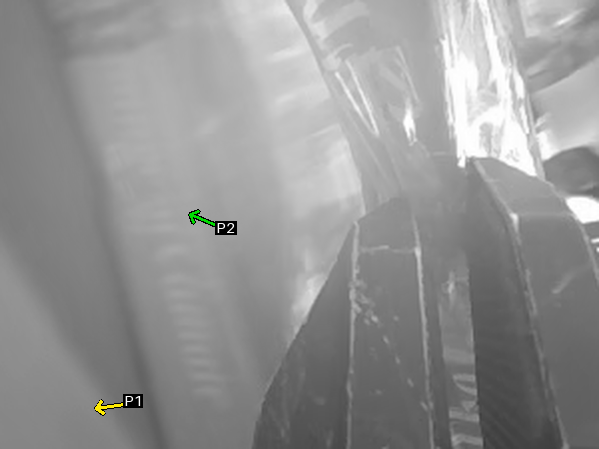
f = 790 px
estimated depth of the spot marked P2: 7 inches
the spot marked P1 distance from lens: 6 inches
